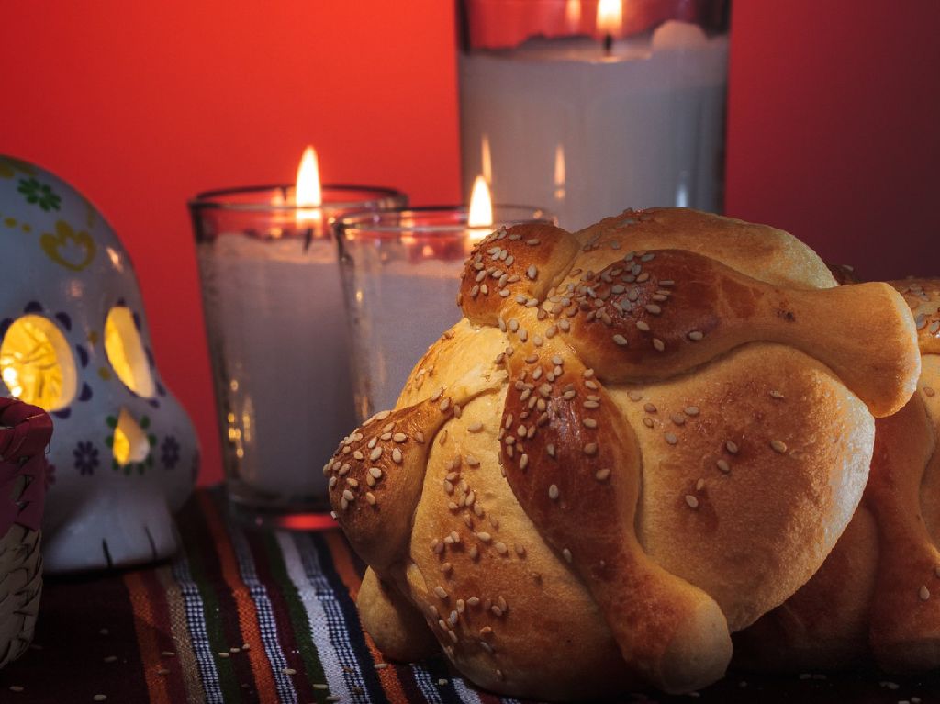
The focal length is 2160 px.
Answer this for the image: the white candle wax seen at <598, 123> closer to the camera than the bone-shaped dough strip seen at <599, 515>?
no
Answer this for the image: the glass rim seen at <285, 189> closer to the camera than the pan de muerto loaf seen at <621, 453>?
no
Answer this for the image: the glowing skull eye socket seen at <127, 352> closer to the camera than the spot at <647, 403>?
no
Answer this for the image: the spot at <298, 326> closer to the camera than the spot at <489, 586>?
no
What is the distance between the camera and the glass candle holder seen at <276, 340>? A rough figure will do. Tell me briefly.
Looks like 59 cm.
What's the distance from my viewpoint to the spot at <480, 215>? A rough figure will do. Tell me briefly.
The camera is 53 cm from the spot at <480, 215>.
